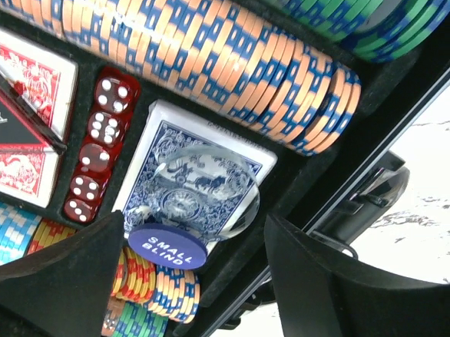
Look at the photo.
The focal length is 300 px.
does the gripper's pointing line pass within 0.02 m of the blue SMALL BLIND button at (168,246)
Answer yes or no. no
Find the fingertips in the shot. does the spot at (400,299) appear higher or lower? The spot at (400,299) is lower in the shot.
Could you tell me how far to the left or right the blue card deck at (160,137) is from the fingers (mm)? Probably 16 mm to the left.
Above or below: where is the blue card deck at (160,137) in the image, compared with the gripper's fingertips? In the image, the blue card deck at (160,137) is above the gripper's fingertips.
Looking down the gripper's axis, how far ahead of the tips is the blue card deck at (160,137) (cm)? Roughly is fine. Roughly 3 cm ahead of the tips.
